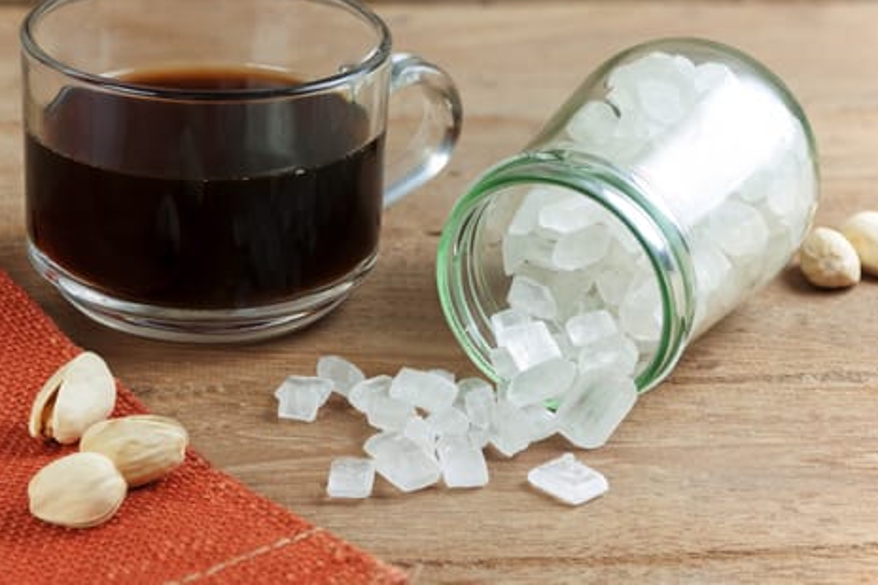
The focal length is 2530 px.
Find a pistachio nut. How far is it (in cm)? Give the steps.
Pixel: (139, 445)
Edge pixels: (82, 440), (184, 449)
Span in pixels = sqrt((184 - 82)**2 + (449 - 440)**2) = 102 px
Actual span ~ 2.0 cm
Depth = focal length * actual span / span in pixels = 2530 * 2.0 / 102 = 49.6 cm
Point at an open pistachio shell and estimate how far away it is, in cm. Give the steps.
Pixel: (72, 400)
Edge pixels: (38, 436), (105, 362)
Span in pixels = sqrt((105 - 38)**2 + (436 - 362)**2) = 100 px
Actual span ~ 2.0 cm
Depth = focal length * actual span / span in pixels = 2530 * 2.0 / 100 = 50.6 cm
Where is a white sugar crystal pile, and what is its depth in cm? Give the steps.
Pixel: (449, 417)
Edge pixels: (282, 417), (623, 394)
Span in pixels = sqrt((623 - 282)**2 + (417 - 394)**2) = 342 px
Actual span ~ 7.0 cm
Depth = focal length * actual span / span in pixels = 2530 * 7.0 / 342 = 51.8 cm
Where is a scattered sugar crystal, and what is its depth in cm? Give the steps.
Pixel: (595, 407)
Edge pixels: (566, 438), (625, 375)
Span in pixels = sqrt((625 - 566)**2 + (438 - 375)**2) = 86 px
Actual span ~ 1.7 cm
Depth = focal length * actual span / span in pixels = 2530 * 1.7 / 86 = 50.0 cm
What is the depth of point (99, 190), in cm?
52.3
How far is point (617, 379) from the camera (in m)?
0.517
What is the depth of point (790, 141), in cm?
56.4
